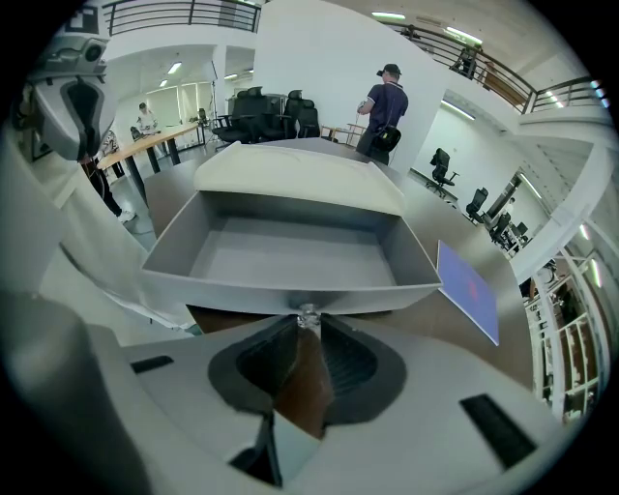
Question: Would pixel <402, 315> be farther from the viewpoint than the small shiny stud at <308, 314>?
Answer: Yes.

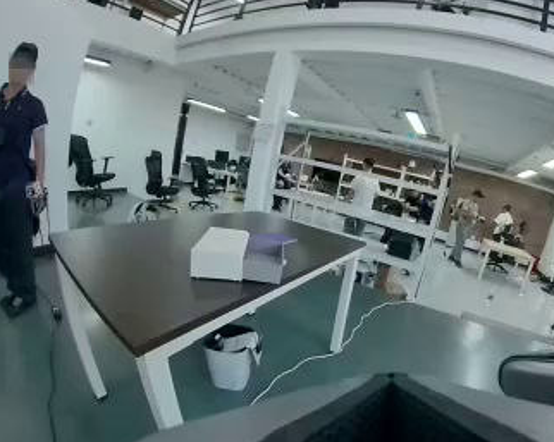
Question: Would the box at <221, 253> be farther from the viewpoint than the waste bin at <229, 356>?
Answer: No.

